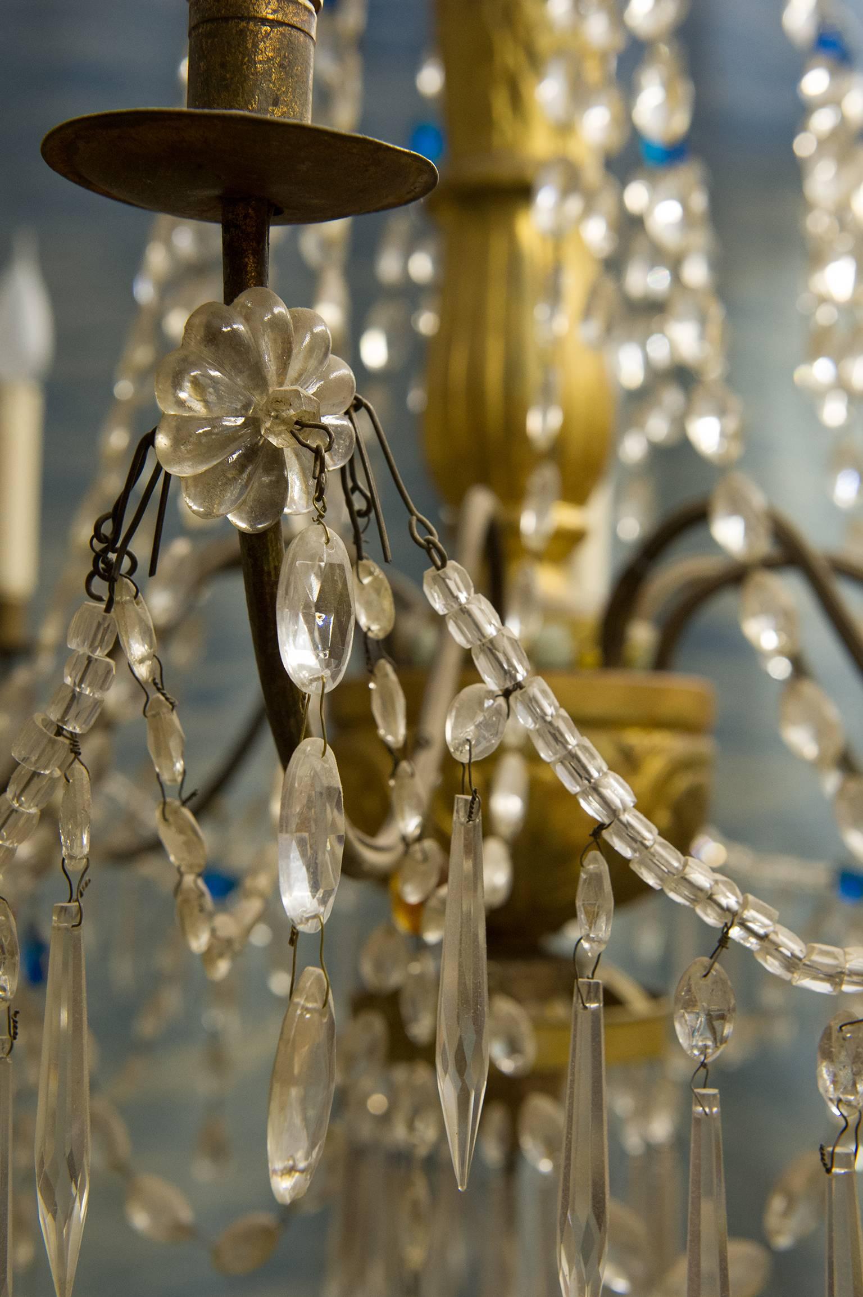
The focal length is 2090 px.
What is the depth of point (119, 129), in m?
0.37
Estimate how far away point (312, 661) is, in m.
0.37
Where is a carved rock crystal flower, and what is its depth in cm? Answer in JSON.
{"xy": [251, 407], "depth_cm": 39.0}
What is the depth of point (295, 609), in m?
0.37
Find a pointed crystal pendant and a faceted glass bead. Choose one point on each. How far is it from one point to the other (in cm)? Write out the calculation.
Pointed crystal pendant: at (464, 991), depth ≈ 40.6 cm
Faceted glass bead: at (301, 1087), depth ≈ 39.1 cm
Offset in the image plane ≈ 3.4 cm
Depth offset = 40.6 − 39.1 = 1.5 cm
Total distance = √(offset in the image plane² + depth offset²) = √(3.4² + 1.5²) = 3.7 cm
